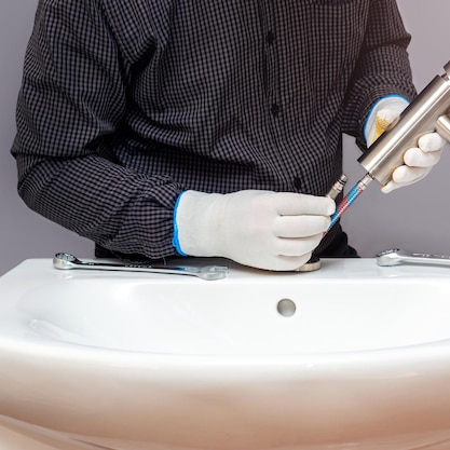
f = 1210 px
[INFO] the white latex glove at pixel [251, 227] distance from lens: 1.241 m
